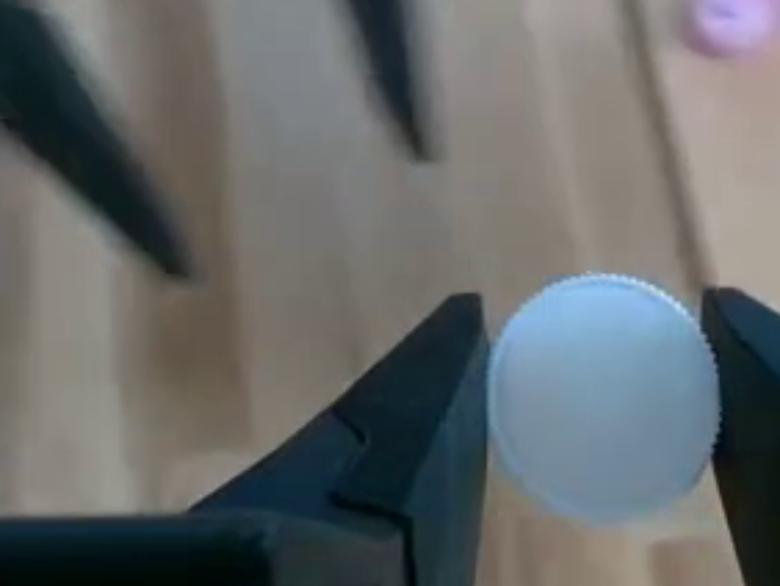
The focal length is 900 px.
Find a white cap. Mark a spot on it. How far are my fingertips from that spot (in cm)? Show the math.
Where the fingertips would meet: pixel (602, 326), depth ≈ 10.9 cm
White cap: pixel (604, 377), depth ≈ 9.6 cm
Ahead = object depth − fingertip depth = 9.6 − 10.9 = -1.3 cm
Right of the fingertips ≈ -0.1 cm
Down from the fingertips ≈ 0.3 cm
Total distance = √(ahead² + right² + down²) = √((-1.3)² + (-0.1)² + 0.3²) = 1.3 cm
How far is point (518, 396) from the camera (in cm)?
9.5
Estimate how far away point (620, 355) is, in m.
0.096
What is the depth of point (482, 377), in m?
0.090
